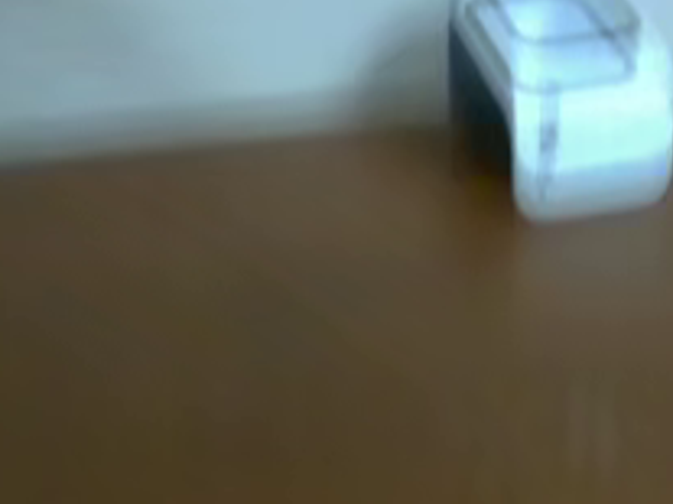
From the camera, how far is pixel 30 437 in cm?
39.0

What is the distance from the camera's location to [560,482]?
0.371 m

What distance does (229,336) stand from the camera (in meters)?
0.443

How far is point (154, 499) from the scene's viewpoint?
0.365 m

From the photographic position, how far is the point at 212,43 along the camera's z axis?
2.036ft

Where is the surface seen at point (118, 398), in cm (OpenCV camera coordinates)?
(-8.4, 5.5, 40.8)

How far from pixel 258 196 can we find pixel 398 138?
99mm

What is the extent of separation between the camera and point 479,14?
55.2 cm

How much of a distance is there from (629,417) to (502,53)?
208 mm

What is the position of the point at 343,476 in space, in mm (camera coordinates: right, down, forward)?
(1, 76, 374)

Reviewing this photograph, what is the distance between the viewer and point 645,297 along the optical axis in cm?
46.3

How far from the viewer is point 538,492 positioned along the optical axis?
14.44 inches

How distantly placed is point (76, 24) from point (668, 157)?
0.334 metres

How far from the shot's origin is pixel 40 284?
47.8 centimetres

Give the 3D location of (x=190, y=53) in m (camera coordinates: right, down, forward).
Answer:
(-0.088, -0.119, 0.620)
